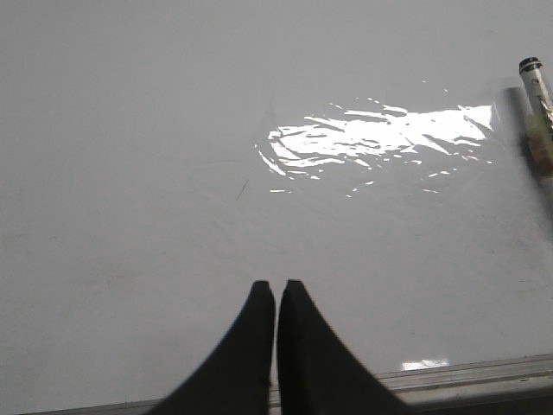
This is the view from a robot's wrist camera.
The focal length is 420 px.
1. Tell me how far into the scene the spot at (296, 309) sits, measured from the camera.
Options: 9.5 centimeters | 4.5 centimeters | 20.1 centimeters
9.5 centimeters
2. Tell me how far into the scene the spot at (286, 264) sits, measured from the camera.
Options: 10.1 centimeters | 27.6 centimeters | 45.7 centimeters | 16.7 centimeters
27.6 centimeters
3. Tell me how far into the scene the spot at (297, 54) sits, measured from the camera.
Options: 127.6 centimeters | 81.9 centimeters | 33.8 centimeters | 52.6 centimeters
33.8 centimeters
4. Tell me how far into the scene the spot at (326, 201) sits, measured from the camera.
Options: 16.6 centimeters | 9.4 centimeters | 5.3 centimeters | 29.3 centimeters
29.3 centimeters
